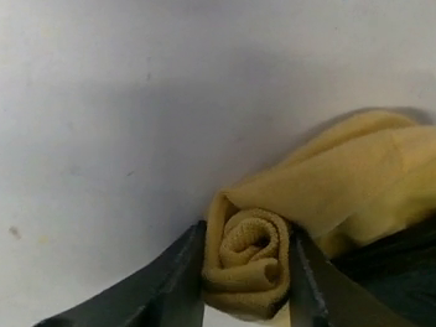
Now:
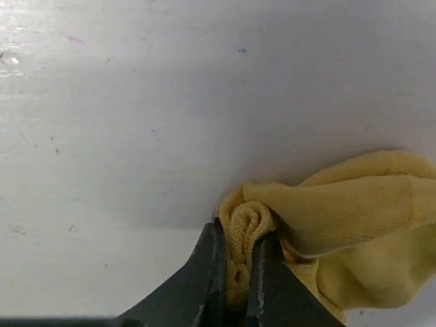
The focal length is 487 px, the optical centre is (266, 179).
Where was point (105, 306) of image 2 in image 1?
hidden
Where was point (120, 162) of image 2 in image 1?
[205, 99]
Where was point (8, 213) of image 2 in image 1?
[71, 146]
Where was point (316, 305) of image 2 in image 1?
on the gripper
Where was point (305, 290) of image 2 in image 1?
on the gripper
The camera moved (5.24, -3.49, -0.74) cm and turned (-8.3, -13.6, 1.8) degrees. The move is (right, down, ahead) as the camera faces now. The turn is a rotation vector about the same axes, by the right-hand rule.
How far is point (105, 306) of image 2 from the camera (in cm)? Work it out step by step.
Match in image 1: hidden, so can't triangulate
Depth ≈ 17.0 cm
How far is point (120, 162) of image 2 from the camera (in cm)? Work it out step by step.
Match in image 1: (205, 99)
Lens distortion: small
Corrected for the turn = (205, 99) rotated by (8.3, 13.6, -1.8) degrees = (318, 24)
Disparity in x = 318 − 120 = 198 px
Pixels from centre = 318 − 266 = 52 px
Depth = (focal length × move right − pixels from centre × move ahead) ÷ disparity = (487 × 5.24 − 52 × (-0.74)) ÷ 198 = (2551.88 − (-38.48)) ÷ 198 = 2590.36 ÷ 198 = 13.1 cm
